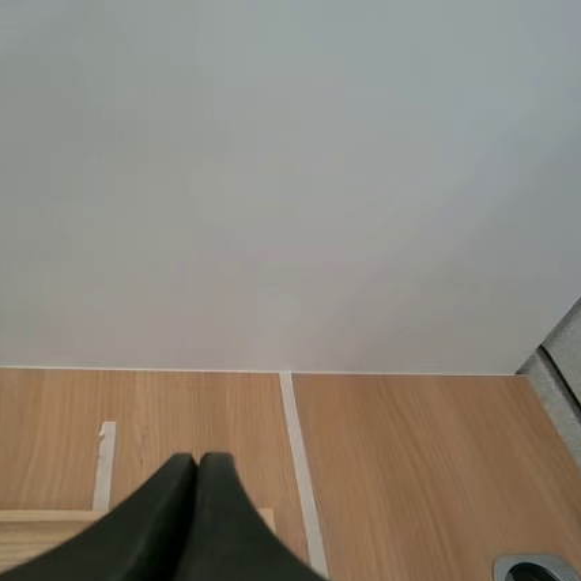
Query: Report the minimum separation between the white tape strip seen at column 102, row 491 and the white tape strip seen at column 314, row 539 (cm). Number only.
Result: 15.1
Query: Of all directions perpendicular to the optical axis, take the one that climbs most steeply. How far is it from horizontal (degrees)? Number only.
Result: 50
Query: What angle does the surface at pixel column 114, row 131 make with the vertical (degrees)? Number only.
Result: 4
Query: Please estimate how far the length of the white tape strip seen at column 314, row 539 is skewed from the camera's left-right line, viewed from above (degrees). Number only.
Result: 81
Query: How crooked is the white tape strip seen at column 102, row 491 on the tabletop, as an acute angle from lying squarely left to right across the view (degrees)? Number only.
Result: 81
